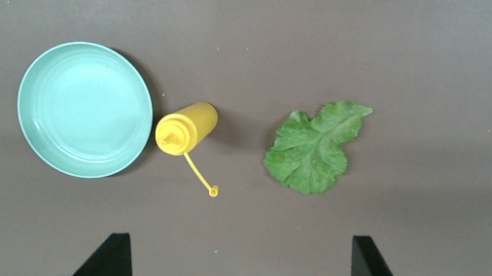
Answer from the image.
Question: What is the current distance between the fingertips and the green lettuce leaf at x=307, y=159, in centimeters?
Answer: 39.2

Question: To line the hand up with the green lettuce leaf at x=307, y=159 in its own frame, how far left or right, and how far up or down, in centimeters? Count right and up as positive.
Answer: [7.0, -6.1]

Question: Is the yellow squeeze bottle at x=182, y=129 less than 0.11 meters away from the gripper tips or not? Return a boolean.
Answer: false

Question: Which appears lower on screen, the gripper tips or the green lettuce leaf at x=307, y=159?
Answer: the gripper tips

